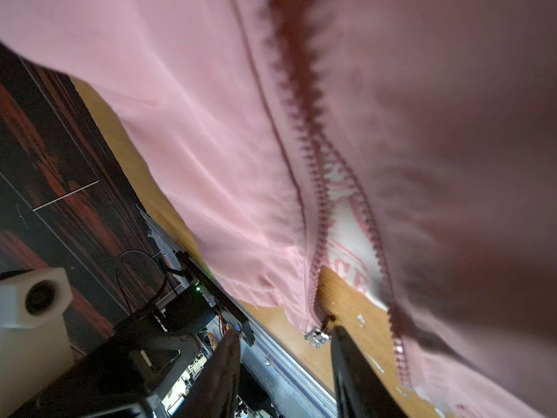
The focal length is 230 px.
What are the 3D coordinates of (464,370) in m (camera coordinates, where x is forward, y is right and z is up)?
(0.075, 0.061, -0.049)

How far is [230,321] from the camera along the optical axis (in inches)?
13.84

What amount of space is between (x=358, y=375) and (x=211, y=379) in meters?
0.044

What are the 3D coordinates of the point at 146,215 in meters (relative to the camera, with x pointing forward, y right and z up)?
(0.526, -0.295, -0.012)

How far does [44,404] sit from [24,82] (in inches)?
18.47

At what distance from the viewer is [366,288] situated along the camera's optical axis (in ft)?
0.341

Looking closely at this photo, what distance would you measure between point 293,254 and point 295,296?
0.047m

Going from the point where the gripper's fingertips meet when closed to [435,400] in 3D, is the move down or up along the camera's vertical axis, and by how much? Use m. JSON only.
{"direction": "down", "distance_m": 0.030}

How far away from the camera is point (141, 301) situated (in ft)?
2.147

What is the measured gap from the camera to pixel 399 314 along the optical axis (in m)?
0.084

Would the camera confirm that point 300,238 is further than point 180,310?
No

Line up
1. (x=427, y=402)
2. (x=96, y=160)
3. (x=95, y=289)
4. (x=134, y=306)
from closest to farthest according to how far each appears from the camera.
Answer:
(x=427, y=402) → (x=96, y=160) → (x=95, y=289) → (x=134, y=306)

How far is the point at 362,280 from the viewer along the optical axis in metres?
0.103

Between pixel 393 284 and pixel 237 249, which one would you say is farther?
pixel 237 249

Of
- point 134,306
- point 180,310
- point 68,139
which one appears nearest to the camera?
point 180,310

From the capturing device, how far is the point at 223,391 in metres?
0.075

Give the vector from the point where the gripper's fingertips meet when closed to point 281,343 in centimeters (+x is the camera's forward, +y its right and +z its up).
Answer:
(17.1, 0.3, -9.3)

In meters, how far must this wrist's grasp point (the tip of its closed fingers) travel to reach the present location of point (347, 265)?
0.041

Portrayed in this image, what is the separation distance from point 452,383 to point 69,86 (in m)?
0.617

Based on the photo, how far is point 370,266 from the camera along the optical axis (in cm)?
9.5

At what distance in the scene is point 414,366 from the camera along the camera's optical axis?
9.4cm

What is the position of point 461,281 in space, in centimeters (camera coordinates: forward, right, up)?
(6.1, 4.8, -1.8)

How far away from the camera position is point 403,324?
0.279 ft

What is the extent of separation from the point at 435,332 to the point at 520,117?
0.064 meters

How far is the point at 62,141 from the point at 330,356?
57.9cm

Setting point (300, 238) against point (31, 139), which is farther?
point (31, 139)

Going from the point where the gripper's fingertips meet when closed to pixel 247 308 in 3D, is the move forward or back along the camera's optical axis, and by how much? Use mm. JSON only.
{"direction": "forward", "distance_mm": 196}
